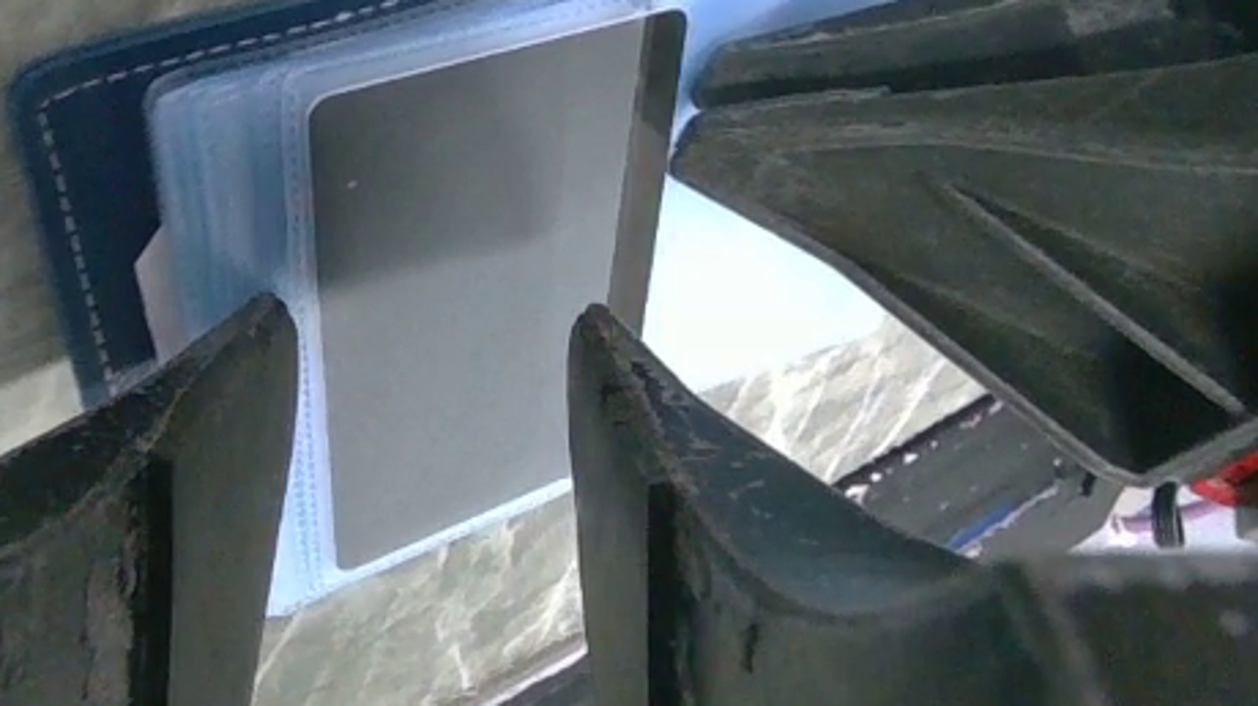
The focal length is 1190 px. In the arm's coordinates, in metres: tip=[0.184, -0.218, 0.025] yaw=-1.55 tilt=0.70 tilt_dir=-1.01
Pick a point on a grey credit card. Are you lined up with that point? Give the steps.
Grey credit card: at (485, 157)
Where the gripper would land if lowered vertically: (370, 263)
Gap right in the picture ≈ 0.018 m
Gap up in the picture ≈ 0.012 m
Picture right, in the arm's axes = (cos(yaw), sin(yaw)) = (cos(-1.55), sin(-1.55)) = (0.021, -1.000)
Picture up, in the arm's axes = (-sin(yaw), cos(yaw)) = (1.000, 0.021)
Move = gap right * picture right + gap up * picture up = 0.018 * (0.021, -1.000) + 0.012 * (1.000, 0.021) = (0.012, -0.018) m
Target = tip + move = (0.184, -0.218) + (0.012, -0.018) = (0.196, -0.236) m
Length of the move = sqrt(0.012^2 + (-0.018)^2) = 0.022 m
Lined up (within 0.02 m)? 0.022 >= 0.02, so no
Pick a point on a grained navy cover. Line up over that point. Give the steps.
Grained navy cover: at (75, 97)
Where the gripper would land if lowered vertically: (370, 263)
Gap right in the picture ≈ -0.032 m
Gap up in the picture ≈ 0.032 m
Picture right, in the arm's axes = (cos(yaw), sin(yaw)) = (cos(-1.55), sin(-1.55)) = (0.021, -1.000)
Picture up, in the arm's axes = (-sin(yaw), cos(yaw)) = (1.000, 0.021)
Move = gap right * picture right + gap up * picture up = -0.032 * (0.021, -1.000) + 0.032 * (1.000, 0.021) = (0.031, 0.033) m
Target = tip + move = (0.184, -0.218) + (0.031, 0.033) = (0.215, -0.185) m
Length of the move = sqrt(0.031^2 + 0.033^2) = 0.045 m
Lined up to begin with (within 0.02 m)? 0.045 >= 0.02, so no
